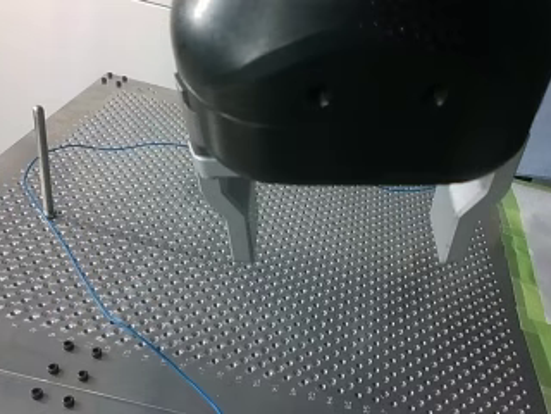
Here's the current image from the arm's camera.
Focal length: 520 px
distance from camera to the upright post at (43, 159)?
1) 66.7 cm
2) 12.6 cm
3) 38.3 cm
4) 22.0 cm
Answer: 1
Estimate the distance from the camera to the spot at (104, 64).
1) 97.8 cm
2) 157.2 cm
Answer: 2
Compare the depth of the spot at (405, 237) and the spot at (86, 40). Which is farther?
1) the spot at (86, 40)
2) the spot at (405, 237)
Answer: 1
I'd like to know which is nearer the camera: the spot at (92, 180) or the spot at (43, 269).
1) the spot at (92, 180)
2) the spot at (43, 269)
Answer: 2
When you look at this photo, can you tell me which of the two, the spot at (438, 383) or the spot at (40, 66), is positioned farther away from the camera that took it?
1) the spot at (40, 66)
2) the spot at (438, 383)
Answer: 1
